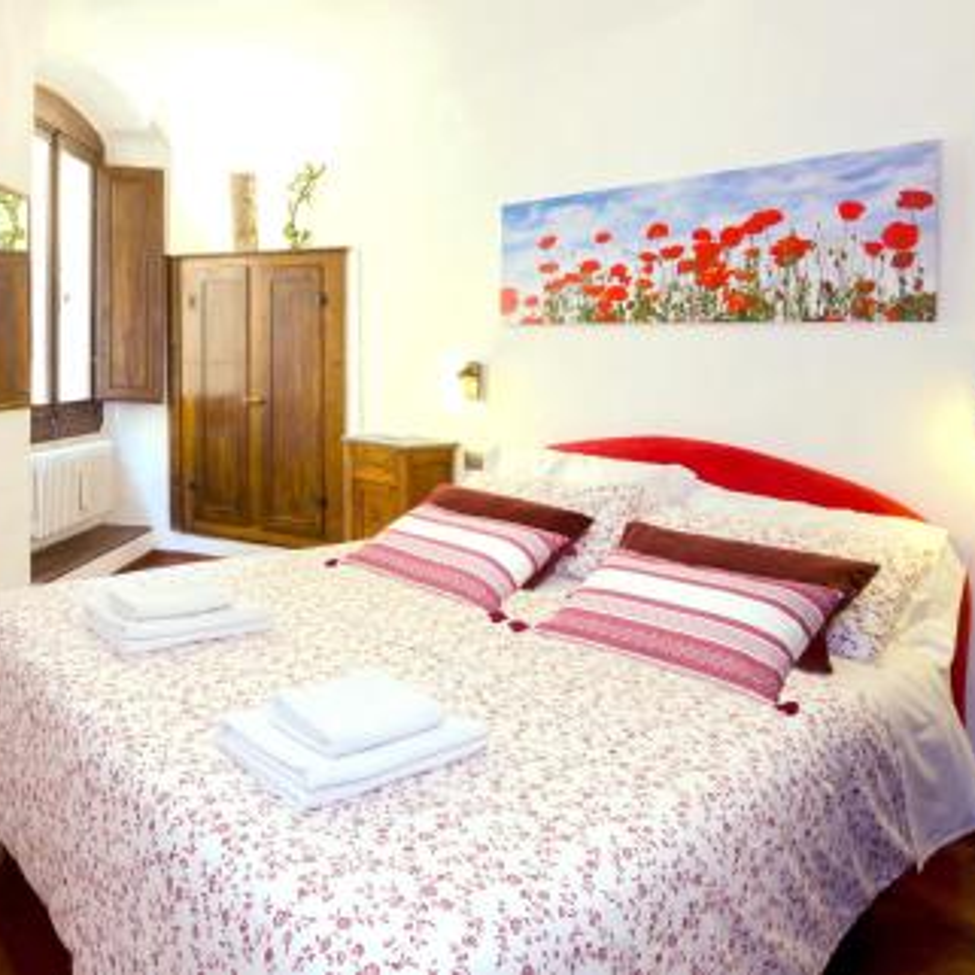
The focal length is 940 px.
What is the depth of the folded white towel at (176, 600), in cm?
225.2
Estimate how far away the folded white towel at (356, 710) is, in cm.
157.9
